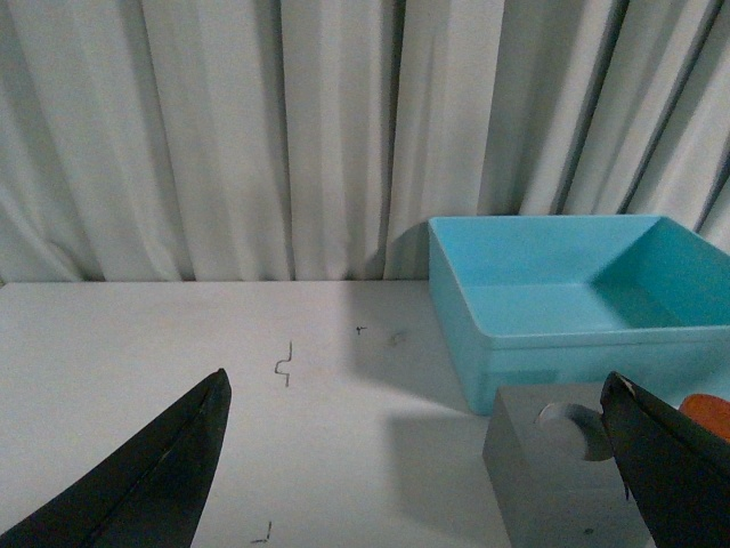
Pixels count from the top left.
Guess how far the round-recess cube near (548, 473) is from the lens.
27.8 cm.
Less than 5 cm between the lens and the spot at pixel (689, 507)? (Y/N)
N.
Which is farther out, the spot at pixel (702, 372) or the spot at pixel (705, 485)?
The spot at pixel (702, 372).
